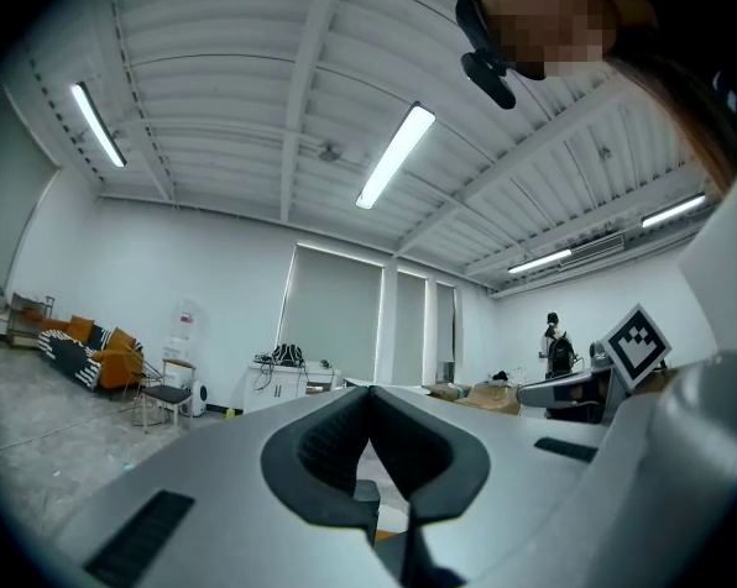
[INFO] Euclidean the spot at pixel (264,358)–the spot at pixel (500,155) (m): 3.9
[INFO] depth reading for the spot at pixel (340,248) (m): 3.8
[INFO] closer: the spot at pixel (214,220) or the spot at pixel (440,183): spot at pixel (440,183)
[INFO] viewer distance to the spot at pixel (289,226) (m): 3.4
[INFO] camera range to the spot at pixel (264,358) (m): 2.1
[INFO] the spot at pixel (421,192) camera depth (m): 2.5
